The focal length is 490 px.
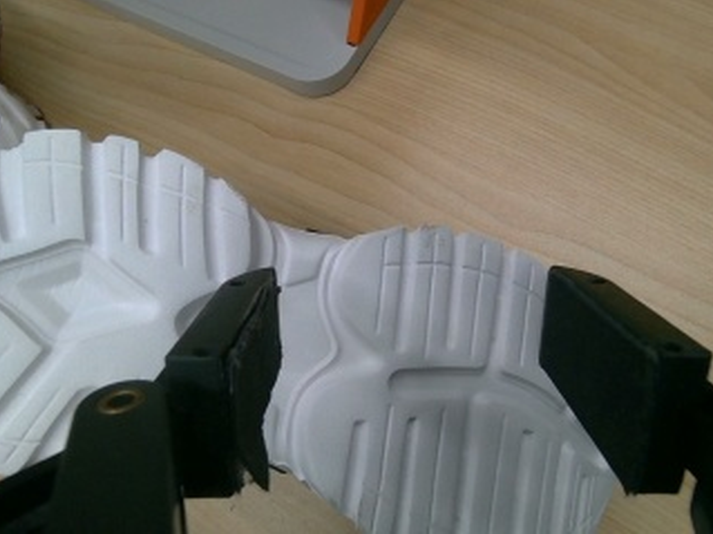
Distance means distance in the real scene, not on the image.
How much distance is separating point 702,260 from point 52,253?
246 millimetres

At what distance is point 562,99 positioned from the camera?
0.243 meters

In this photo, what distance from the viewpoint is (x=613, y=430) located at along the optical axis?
3.07 inches

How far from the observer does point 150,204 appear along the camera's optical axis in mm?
130

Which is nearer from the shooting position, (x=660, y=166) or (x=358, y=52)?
(x=660, y=166)

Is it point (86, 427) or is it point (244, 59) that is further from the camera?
point (244, 59)

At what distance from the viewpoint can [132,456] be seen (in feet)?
0.187

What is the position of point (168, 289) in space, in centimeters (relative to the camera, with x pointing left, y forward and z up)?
(4.8, 12.7, -0.6)

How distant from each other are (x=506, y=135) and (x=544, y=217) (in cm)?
4.8

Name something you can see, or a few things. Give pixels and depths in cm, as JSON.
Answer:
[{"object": "sole tread", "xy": [162, 293], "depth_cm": 12.7}]

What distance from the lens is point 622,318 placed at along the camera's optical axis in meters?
0.078

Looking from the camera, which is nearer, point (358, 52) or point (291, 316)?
point (291, 316)

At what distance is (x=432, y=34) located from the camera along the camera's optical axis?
266mm

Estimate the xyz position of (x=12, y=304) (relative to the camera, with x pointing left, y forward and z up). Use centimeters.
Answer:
(8.5, 12.1, -0.9)

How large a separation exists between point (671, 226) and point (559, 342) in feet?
0.526

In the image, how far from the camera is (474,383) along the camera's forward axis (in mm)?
145

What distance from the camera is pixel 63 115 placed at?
28.4 centimetres

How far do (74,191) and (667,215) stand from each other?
0.234m
